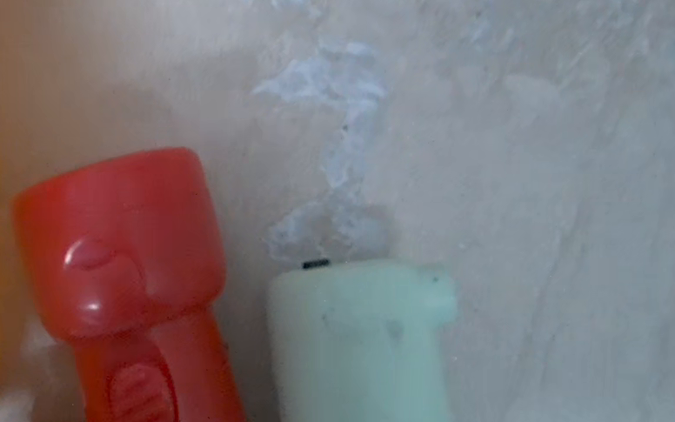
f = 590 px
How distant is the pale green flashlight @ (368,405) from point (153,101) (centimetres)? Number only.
9.0
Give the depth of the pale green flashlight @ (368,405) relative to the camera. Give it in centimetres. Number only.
12.4
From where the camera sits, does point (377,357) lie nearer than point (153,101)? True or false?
True.
